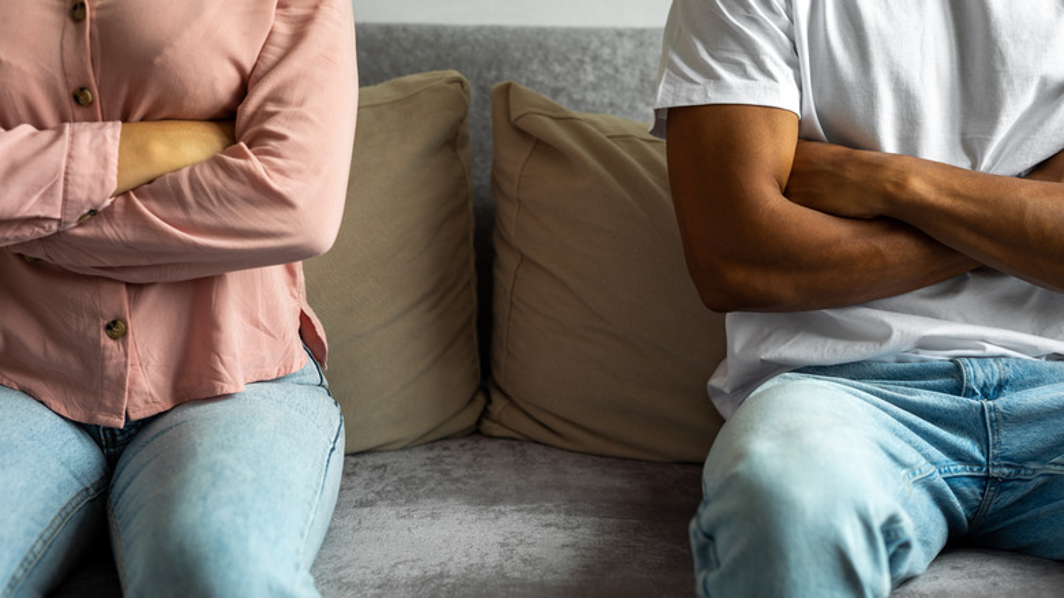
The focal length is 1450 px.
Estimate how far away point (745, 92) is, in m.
1.390
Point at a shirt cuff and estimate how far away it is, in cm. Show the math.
Location: (89, 171)
Edges: (75, 225), (101, 123)
Apparent size = √((101 − 75)² + (225 − 123)²) = 105 px
True size ≈ 9.6 cm
Distance = focal length × true size / apparent size = 1450 × 9.6 / 105 = 132.6 cm
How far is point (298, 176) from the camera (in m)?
1.364
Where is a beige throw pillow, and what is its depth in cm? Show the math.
Location: (404, 271)
Edges: (393, 448), (412, 77)
Apparent size = √((412 − 393)² + (448 − 77)²) = 371 px
True size ≈ 43.7 cm
Distance = focal length × true size / apparent size = 1450 × 43.7 / 371 = 170.8 cm
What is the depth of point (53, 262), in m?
1.364
